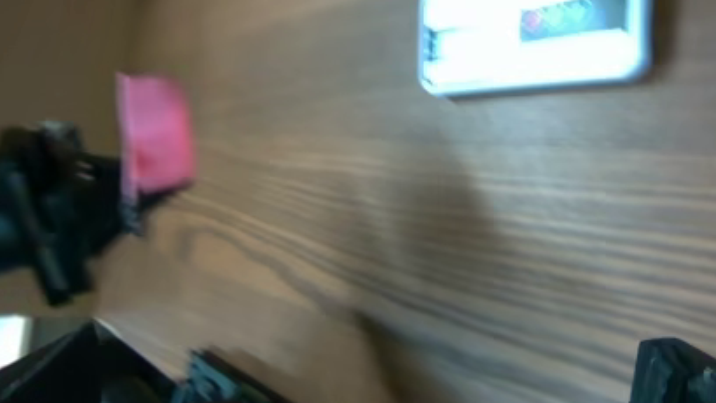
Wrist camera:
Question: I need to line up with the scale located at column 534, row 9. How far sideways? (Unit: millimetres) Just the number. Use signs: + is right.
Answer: 90

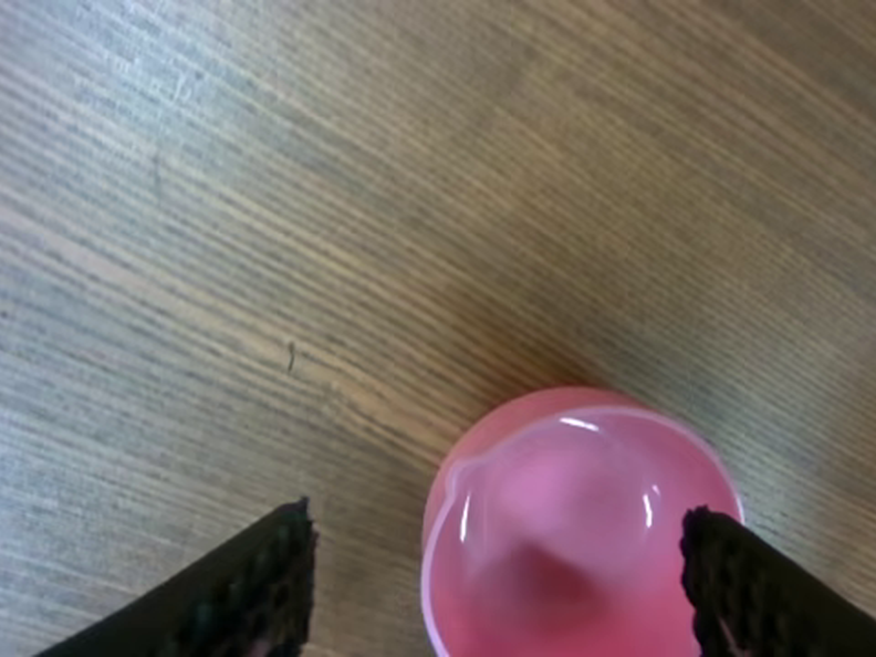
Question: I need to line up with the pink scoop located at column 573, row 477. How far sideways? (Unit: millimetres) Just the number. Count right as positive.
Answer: 17

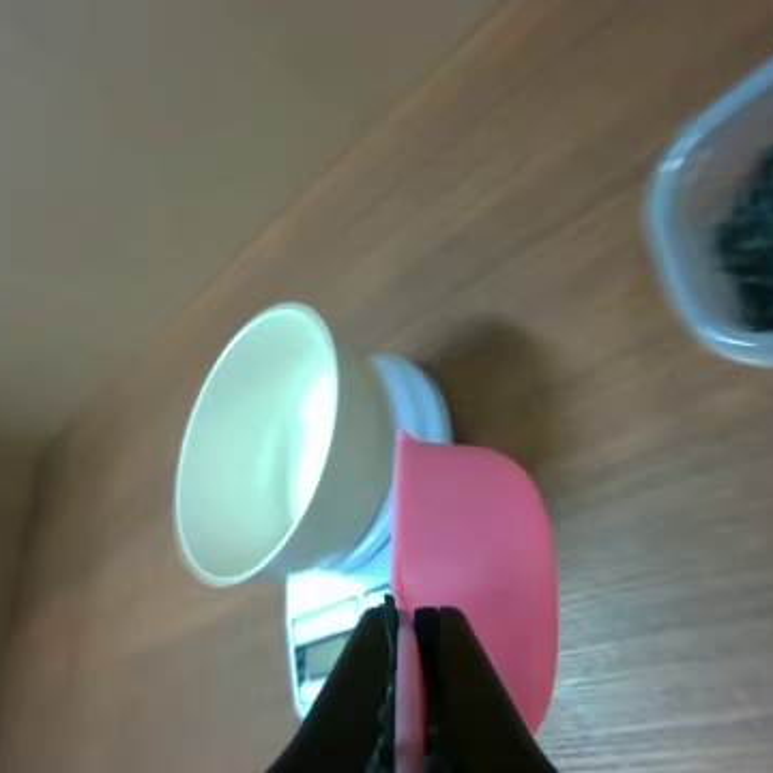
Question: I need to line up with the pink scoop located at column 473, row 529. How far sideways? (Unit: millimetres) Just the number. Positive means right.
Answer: 11

